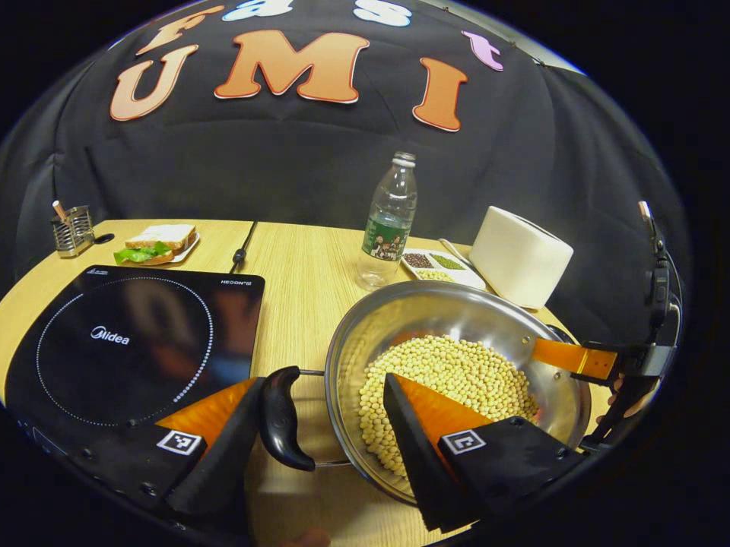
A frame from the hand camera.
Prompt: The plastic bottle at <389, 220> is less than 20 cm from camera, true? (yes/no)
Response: no

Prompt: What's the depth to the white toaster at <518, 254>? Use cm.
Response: 38.4 cm

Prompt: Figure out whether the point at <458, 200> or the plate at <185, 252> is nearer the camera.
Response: the plate at <185, 252>

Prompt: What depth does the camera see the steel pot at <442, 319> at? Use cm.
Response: 28.7 cm

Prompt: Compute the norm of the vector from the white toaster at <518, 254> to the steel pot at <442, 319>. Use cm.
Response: 23.7 cm

